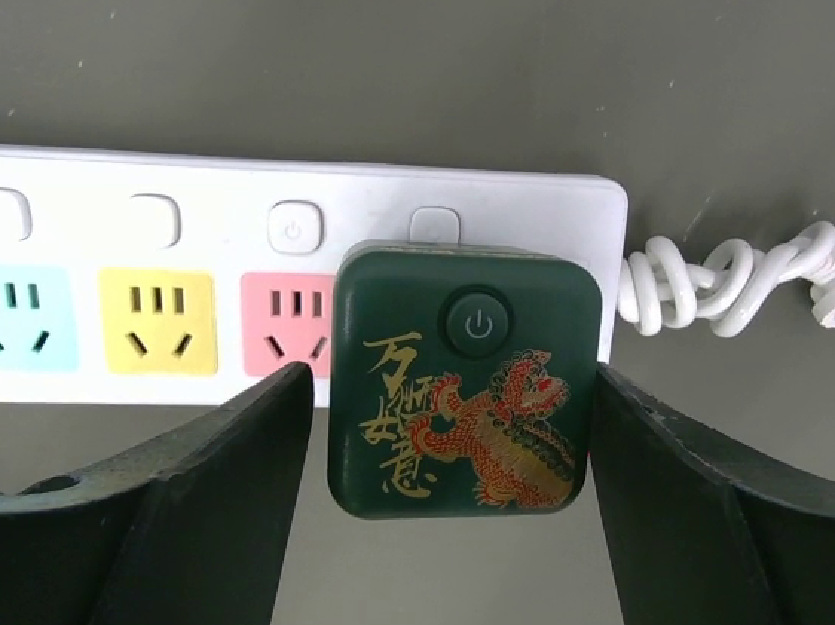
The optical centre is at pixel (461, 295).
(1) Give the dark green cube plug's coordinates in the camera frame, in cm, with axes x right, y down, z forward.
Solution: (0.0, 1.6, 12.5)
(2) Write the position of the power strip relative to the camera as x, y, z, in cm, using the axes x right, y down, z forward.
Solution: (-9.0, -0.5, 17.1)
